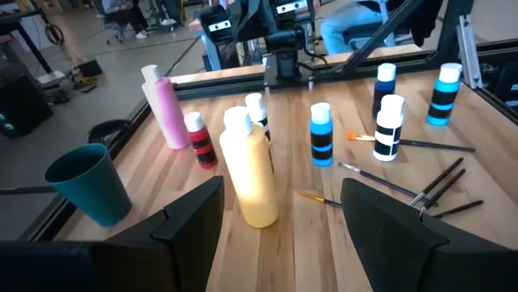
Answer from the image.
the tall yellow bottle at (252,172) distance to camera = 29.1cm
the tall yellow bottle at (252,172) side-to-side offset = left 2.0cm
